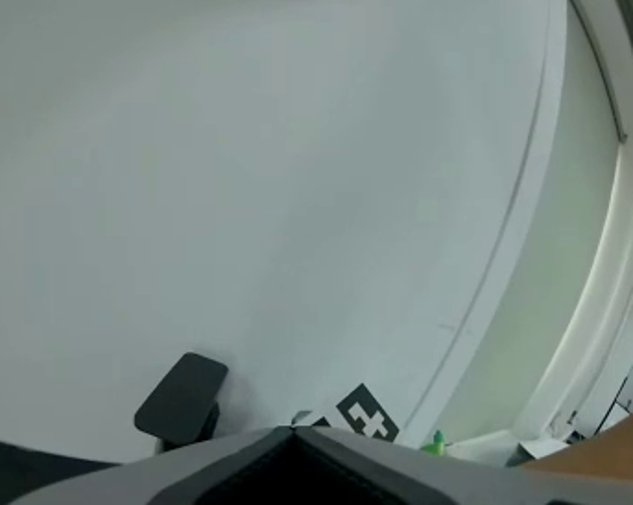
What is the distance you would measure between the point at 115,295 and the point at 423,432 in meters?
0.58

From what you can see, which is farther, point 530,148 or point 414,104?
point 530,148

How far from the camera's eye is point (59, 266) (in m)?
0.17

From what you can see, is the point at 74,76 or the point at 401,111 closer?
the point at 74,76

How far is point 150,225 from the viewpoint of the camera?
0.665ft

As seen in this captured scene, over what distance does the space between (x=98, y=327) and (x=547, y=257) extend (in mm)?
1336

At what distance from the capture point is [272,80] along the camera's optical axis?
224 mm

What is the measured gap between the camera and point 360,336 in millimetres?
328

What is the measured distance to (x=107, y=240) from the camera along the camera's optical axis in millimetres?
189

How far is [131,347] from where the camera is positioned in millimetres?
209

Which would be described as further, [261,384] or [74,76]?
[261,384]

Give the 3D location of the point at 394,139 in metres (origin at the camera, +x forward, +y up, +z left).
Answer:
(0.290, 0.122, -0.083)

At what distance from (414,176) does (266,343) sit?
0.810ft

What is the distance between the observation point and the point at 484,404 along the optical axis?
37.96 inches

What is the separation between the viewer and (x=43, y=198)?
159 millimetres

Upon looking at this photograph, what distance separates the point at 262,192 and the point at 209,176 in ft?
0.16

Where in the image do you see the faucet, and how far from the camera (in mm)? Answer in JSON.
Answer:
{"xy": [183, 397], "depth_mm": 164}

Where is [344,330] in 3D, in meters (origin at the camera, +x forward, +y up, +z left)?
(0.313, -0.090, -0.033)
